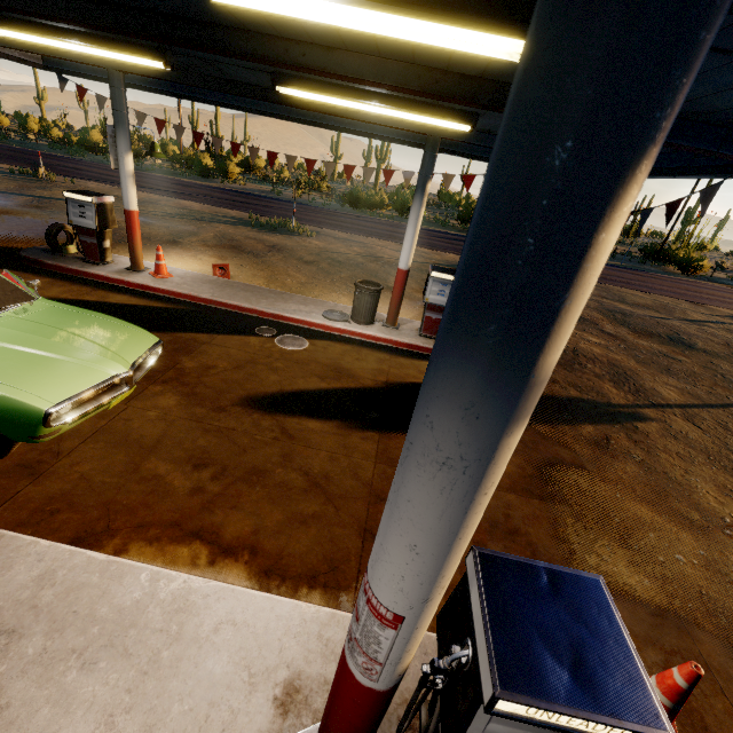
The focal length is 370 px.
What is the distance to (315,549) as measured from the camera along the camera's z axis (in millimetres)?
3615

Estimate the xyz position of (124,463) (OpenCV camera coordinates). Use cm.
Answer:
(-270, 108, 409)

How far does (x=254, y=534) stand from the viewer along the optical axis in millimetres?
3635

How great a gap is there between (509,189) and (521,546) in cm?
442

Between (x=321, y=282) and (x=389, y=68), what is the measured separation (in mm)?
7771

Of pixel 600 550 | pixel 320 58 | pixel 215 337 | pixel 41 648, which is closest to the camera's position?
pixel 41 648

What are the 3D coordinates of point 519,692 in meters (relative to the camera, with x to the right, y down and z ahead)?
(0.58, 1.23, 1.38)

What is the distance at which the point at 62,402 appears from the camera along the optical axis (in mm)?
3592

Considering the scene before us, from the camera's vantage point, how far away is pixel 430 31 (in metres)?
2.14

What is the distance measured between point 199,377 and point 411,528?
18.1 feet

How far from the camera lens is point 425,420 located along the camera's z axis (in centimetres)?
92

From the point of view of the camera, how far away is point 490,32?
2211mm

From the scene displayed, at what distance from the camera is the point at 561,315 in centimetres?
71

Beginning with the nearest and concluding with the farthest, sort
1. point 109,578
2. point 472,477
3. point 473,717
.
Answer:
point 472,477
point 473,717
point 109,578

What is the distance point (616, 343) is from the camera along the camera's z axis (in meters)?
11.0

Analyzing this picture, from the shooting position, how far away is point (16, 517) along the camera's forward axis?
335 cm

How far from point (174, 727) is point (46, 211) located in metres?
16.3

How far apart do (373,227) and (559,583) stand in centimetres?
2140

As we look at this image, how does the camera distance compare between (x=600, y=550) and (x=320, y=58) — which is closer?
(x=320, y=58)

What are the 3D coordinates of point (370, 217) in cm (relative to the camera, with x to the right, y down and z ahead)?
(28, -1044, 2561)

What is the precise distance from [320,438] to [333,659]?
2.68 metres

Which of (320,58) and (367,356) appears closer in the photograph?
(320,58)
